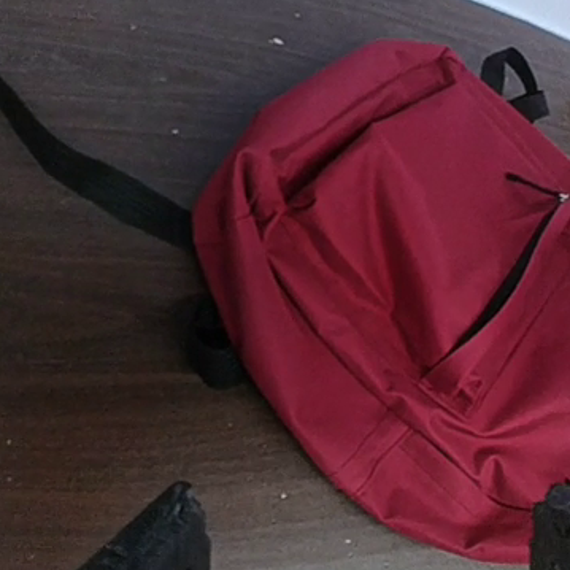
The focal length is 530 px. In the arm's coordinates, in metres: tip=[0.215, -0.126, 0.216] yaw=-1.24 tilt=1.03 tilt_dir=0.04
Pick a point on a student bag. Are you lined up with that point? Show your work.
Student bag: at (464, 318)
Going straight down, the gripper lands at: (198, 513)
Gap right in the image ~ 0.136 m
Gap up in the image ~ 0.121 m
Image right, in the arm's axes = (cos(yaw), sin(yaw)) = (cos(-1.24), sin(-1.24)) = (0.325, -0.946)
Image up, in the arm's axes = (-sin(yaw), cos(yaw)) = (0.946, 0.325)
Move = gap right * image right + gap up * image up = 0.136 * (0.325, -0.946) + 0.121 * (0.946, 0.325) = (0.159, -0.089) m
Goal = tip + move = (0.215, -0.126) + (0.159, -0.089) = (0.374, -0.215) m
Length of the move = sqrt(0.159**2 + (-0.089)**2) = 0.182 m
Lined up (within 0.02 m)? 0.182 >= 0.02, so no
